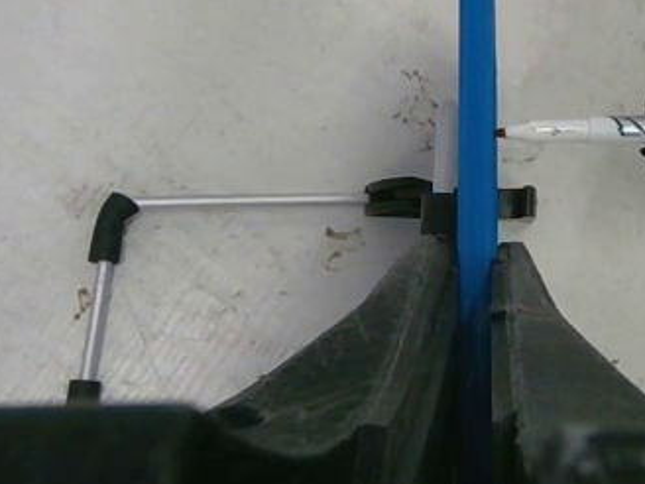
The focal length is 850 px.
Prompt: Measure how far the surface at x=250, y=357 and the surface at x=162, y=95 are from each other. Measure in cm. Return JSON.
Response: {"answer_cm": 10.9}

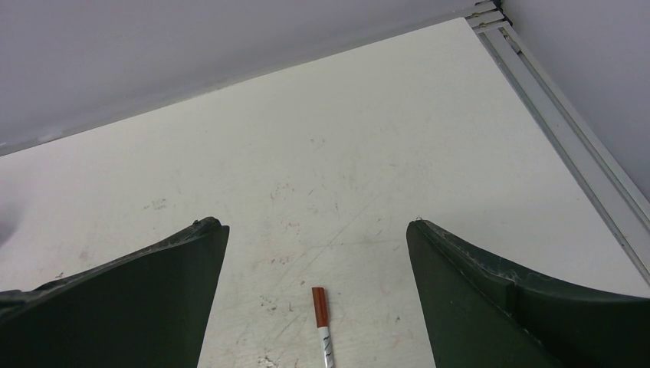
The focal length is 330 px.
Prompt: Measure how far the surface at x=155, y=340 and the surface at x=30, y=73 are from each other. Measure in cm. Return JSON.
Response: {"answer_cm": 69.3}

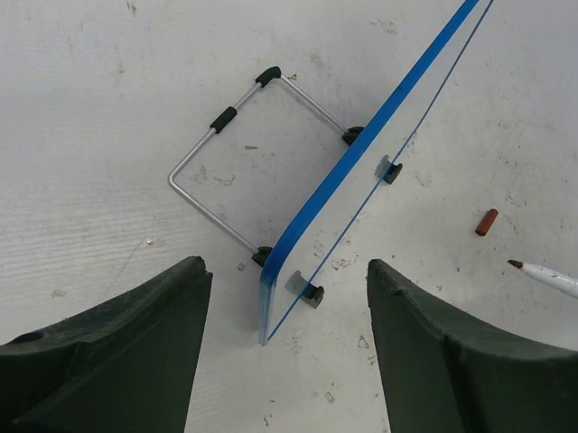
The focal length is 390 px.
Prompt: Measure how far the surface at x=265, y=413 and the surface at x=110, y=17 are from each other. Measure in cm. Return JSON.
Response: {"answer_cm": 35.8}

